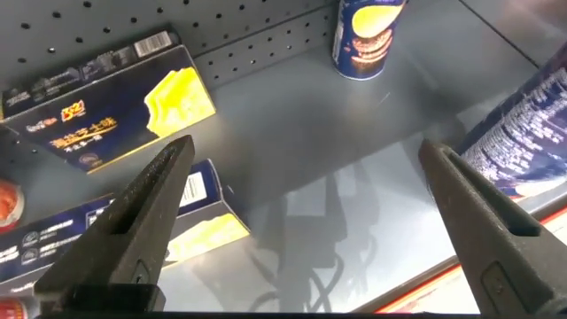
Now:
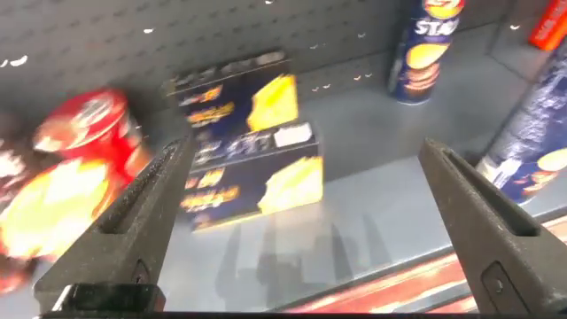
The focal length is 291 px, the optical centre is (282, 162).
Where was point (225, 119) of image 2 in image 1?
[112, 133]
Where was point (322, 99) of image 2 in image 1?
[246, 79]
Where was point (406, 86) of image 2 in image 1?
[354, 58]
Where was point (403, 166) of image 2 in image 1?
[351, 173]
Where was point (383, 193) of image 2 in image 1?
[326, 216]
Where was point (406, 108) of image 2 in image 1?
[356, 85]
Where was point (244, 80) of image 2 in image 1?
[121, 83]
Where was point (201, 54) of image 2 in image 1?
[43, 48]
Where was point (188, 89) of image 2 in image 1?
[34, 109]
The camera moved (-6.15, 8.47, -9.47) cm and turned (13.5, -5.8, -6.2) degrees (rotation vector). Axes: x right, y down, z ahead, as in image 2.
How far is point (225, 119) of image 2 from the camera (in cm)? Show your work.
Same point in image 1: (112, 133)
Lens distortion: small
With the camera's turn undone = (112, 133) rotated by (-13.5, 5.8, 6.2) degrees = (150, 186)
Shift in x = 150 - 225 = -75 px
Pixels from centre = 150 - 282 = -132 px
Depth = (focal length · move right - pixels from centre · move ahead) / shift = (291 · (-6.15) - (-132) · (-9.47)) / (-75) = (-1789.65 - 1250.04) / (-75) = -3039.69 / (-75) = 40.5 cm
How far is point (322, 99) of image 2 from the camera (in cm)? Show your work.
Same point in image 1: (246, 79)
Lens distortion: small
With the camera's turn undone = (246, 79) rotated by (-13.5, 5.8, 6.2) degrees = (282, 148)
Shift in y = 148 - 99 = 49 px
Pixels from centre = 148 - 162 = -14 px
Depth = (focal length · move down - pixels from centre · move ahead) / shift = (291 · 8.47 - (-14) · (-9.47)) / 49 = (2464.77 - 132.58) / 49 = 2332.19 / 49 = 47.6 cm
